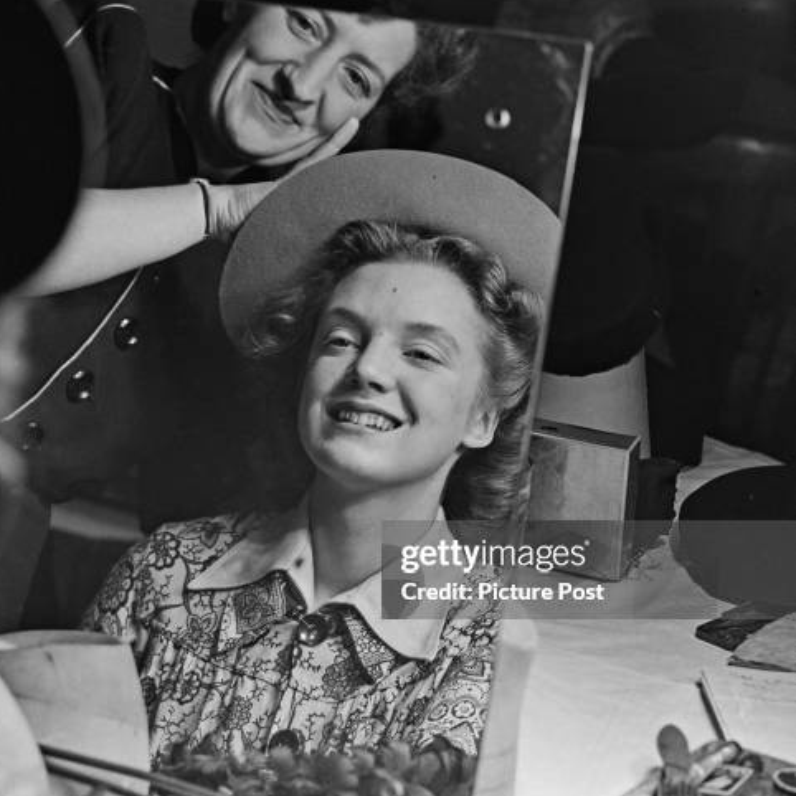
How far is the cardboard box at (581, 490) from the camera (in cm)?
167.5
